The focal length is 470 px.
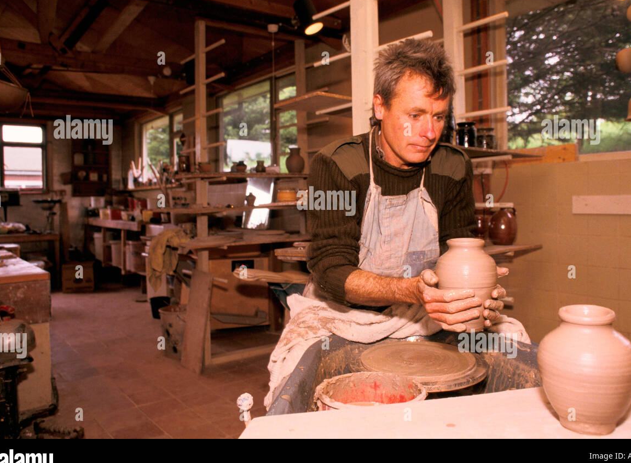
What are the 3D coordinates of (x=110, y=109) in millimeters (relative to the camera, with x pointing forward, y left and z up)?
(10141, 4403, 2630)

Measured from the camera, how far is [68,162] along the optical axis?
32.4ft

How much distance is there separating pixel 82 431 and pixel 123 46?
6.18m

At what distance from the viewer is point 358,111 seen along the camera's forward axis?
2636mm

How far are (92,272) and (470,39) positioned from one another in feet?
22.0

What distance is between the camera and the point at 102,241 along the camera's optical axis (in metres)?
8.87

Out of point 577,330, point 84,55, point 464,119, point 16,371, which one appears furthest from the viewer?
point 84,55

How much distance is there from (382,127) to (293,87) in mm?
4162

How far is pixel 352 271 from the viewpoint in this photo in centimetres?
176

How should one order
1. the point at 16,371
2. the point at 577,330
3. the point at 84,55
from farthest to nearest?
1. the point at 84,55
2. the point at 16,371
3. the point at 577,330

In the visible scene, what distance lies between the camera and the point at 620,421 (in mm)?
975

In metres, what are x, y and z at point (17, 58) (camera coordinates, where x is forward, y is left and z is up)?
(5.83, 3.68, 2.13)

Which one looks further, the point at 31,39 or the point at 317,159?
the point at 31,39

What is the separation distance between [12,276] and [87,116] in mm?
8223

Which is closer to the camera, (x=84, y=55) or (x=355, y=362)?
(x=355, y=362)

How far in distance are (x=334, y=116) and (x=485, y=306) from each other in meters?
3.91

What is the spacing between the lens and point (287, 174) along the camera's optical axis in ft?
15.0

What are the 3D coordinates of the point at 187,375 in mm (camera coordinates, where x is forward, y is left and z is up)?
(3795, 1024, -1157)

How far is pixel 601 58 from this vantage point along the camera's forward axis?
3.27 meters

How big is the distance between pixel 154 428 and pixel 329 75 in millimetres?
3863

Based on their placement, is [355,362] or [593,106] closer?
[355,362]

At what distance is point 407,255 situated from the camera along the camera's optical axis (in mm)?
2051

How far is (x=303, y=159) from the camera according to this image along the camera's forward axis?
4.78 meters
